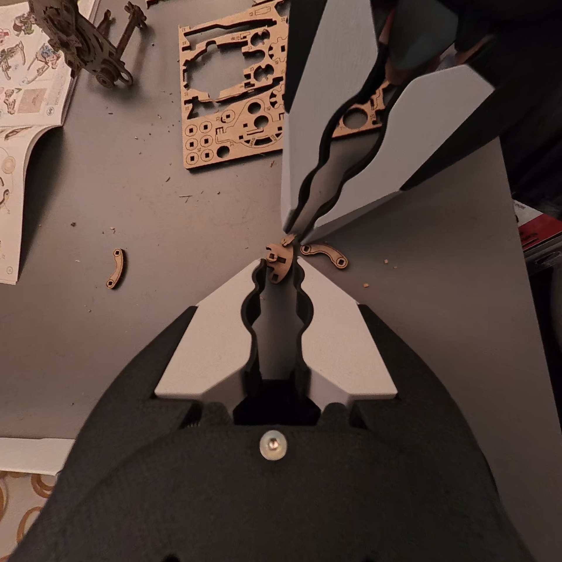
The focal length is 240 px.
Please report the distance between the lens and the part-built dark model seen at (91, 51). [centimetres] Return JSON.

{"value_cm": 19.0}

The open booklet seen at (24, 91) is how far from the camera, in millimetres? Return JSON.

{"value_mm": 230}

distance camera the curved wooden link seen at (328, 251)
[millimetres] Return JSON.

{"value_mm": 149}

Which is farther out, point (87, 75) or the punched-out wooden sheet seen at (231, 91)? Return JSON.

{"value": "point (87, 75)"}

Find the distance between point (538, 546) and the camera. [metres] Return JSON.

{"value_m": 0.110}

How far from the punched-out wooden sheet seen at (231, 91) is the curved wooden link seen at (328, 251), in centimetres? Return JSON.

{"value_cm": 14.8}

